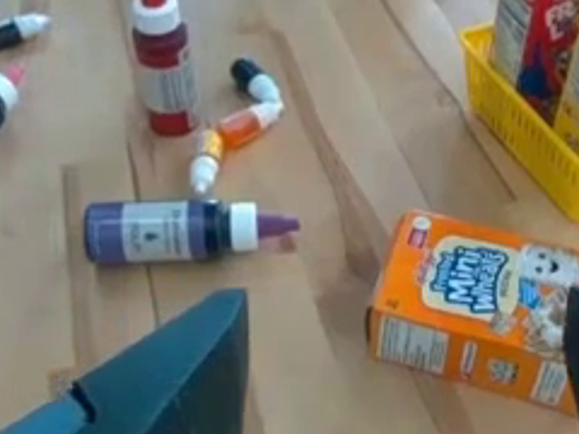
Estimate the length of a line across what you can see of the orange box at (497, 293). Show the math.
Actual size ≈ 8.1 cm
Opposite edges: (472, 383), (514, 234)
Apparent size = √((514 - 472)² + (383 - 234)²) = 155 px
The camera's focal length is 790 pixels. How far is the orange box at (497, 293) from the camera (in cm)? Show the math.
Depth = focal length · actual size / apparent size = 790 · 8.1 / 155 = 41.3 cm
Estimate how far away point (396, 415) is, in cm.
39.6
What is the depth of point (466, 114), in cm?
55.7
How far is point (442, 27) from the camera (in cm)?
63.0
